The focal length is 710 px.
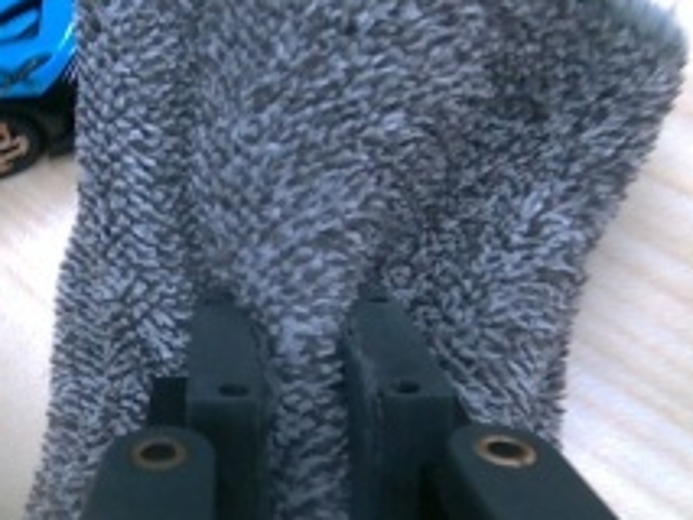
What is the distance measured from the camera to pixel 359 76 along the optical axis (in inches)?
3.29

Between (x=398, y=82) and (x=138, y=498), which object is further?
(x=398, y=82)

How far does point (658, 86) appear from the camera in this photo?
0.089 metres

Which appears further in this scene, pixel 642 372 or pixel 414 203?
pixel 642 372

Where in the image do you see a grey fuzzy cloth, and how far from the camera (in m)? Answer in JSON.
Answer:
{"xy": [372, 121], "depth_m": 0.084}

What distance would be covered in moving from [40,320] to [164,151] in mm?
59

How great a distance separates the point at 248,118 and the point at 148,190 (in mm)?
16

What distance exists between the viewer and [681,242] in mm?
143

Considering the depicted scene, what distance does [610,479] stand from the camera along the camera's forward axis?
0.413ft

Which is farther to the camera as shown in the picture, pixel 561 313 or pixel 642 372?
pixel 642 372

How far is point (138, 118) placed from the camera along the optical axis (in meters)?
0.088

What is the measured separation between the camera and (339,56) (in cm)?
8.4

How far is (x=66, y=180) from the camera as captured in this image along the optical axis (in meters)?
0.140

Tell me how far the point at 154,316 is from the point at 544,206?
50 millimetres

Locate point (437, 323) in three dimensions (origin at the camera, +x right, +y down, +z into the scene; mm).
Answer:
(11, 8, 90)

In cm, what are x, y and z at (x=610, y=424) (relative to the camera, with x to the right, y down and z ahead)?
(4.5, 2.9, 12.9)

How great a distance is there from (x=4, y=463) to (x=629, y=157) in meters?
0.110

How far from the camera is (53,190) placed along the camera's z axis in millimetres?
139
